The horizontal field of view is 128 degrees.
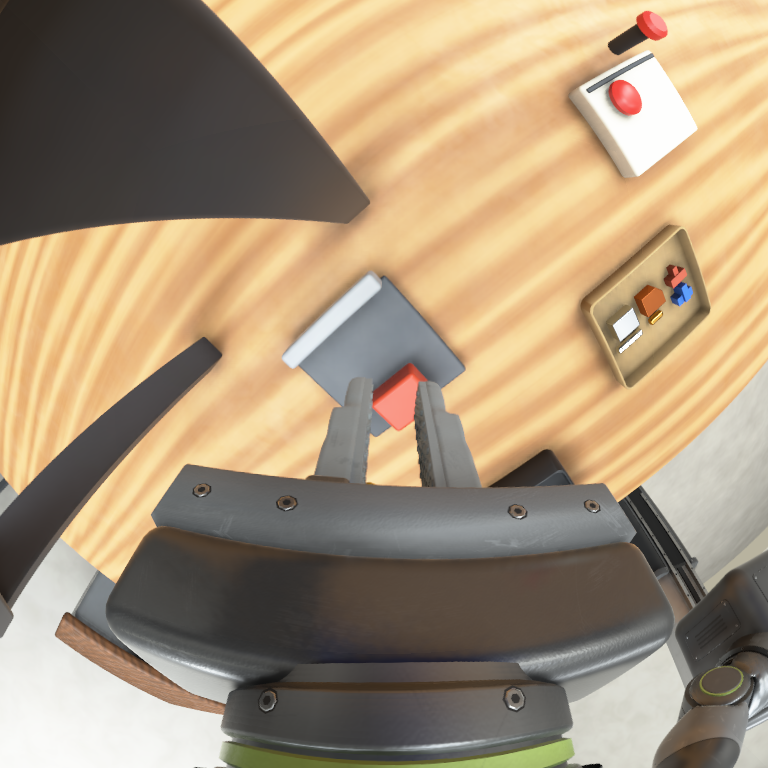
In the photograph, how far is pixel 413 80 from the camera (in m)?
0.22

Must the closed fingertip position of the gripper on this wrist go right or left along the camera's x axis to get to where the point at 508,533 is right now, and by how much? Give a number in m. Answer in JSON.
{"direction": "right", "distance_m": 0.021}

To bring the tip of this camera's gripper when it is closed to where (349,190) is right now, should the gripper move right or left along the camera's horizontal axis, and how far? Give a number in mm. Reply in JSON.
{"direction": "left", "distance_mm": 21}

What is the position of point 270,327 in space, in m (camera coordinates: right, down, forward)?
(-0.110, -0.055, 0.319)

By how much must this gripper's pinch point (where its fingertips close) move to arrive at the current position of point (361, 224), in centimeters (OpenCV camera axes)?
(-2.4, -14.5, 11.3)

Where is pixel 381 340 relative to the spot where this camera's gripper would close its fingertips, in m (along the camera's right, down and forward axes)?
(-0.007, -0.046, 0.149)

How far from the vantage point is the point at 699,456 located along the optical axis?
1.50 meters

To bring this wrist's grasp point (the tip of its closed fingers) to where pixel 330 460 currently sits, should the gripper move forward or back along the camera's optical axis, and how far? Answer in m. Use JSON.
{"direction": "back", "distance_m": 0.062}

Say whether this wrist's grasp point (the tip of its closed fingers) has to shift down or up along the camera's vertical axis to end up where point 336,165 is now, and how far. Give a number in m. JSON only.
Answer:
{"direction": "up", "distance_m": 0.078}

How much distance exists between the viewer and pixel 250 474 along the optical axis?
0.247 ft

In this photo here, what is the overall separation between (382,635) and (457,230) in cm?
29.8

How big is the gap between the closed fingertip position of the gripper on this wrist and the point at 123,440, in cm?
18.1

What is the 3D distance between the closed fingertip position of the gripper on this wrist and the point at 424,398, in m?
0.02

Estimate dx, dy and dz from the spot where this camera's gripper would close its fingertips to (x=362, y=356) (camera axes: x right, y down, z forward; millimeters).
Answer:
(-25, -32, 156)

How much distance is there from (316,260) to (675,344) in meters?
0.40

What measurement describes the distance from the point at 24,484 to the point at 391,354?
0.93 metres

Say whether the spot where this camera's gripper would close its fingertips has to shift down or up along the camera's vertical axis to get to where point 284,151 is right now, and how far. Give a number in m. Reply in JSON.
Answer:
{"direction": "up", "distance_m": 0.055}

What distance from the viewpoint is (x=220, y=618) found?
4.1 cm

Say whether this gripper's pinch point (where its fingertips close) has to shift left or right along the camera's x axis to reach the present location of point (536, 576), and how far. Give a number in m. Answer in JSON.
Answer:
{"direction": "right", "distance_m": 0.023}

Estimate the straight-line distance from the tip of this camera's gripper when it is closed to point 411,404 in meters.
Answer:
0.15
